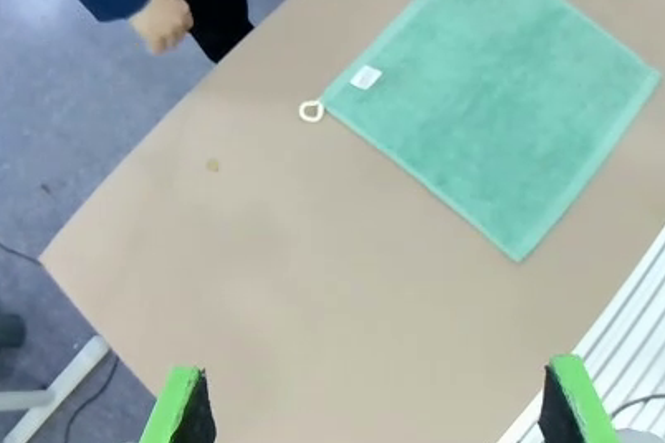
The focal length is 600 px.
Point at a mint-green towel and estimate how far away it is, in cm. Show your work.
Pixel: (503, 98)
Edges: (400, 17), (593, 172)
Size in the image = sqrt((593 - 400)^2 + (172 - 17)^2) = 248 px
True size: about 33.5 cm
Depth = focal length * true size / size in the image = 600 * 33.5 / 248 = 81.0 cm
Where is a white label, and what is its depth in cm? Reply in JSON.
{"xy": [368, 76], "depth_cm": 78.0}
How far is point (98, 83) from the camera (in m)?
1.79
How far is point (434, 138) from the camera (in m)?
0.76
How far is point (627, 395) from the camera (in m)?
0.80
